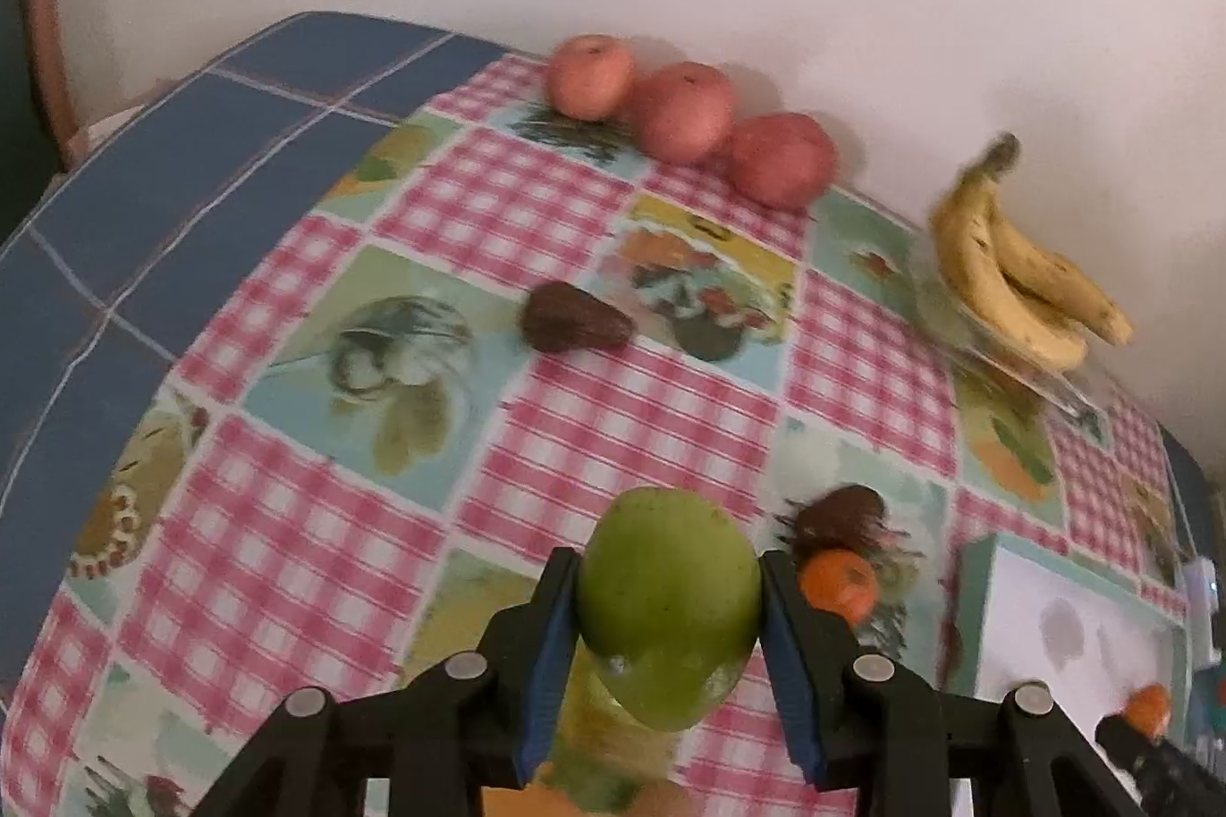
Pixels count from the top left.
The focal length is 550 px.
If this photo were rotated 90 degrees clockwise, would the orange located at 839,581 end up nearer the bottom or top?
Answer: Bottom.
Under the convention that brightness falls off with distance from the lens in a depth image, which object shows up more dimly, the green fruit located at 670,581 or the orange located at 839,581?
Answer: The orange.
